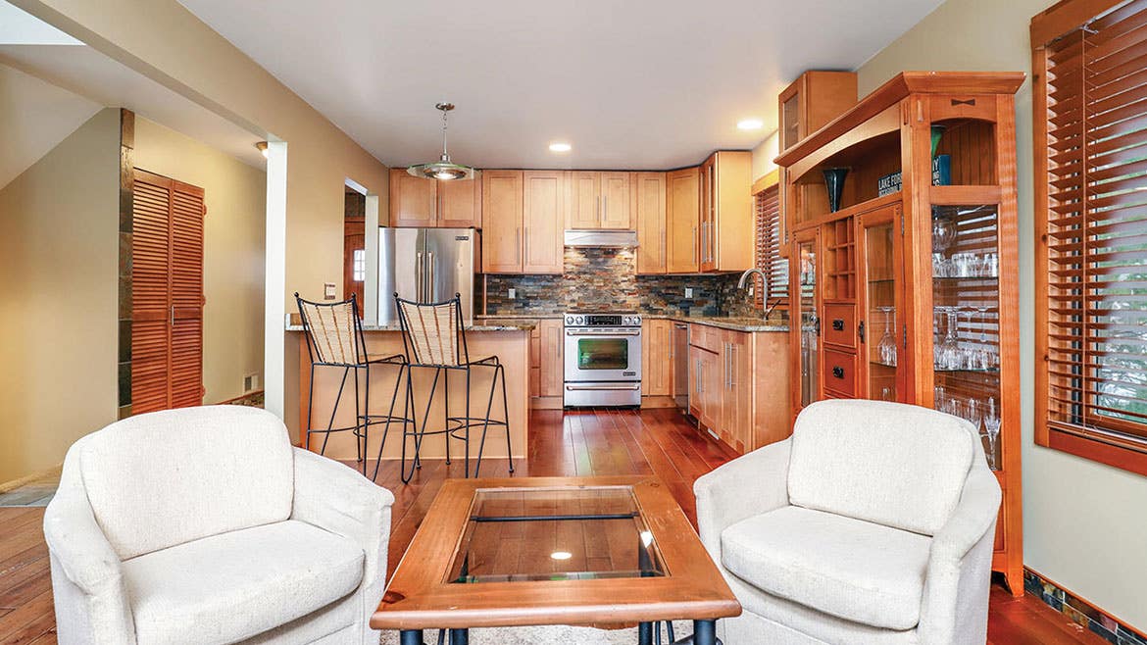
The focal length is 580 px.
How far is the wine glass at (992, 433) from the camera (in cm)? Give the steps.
Opposite edges: (992, 396), (994, 469)
Physical span ≈ 27.1 cm
Apparent span = √((994 - 992)² + (469 - 396)²) = 73 px
Depth = focal length × physical span / apparent span = 580 × 27.1 / 73 = 215.3 cm
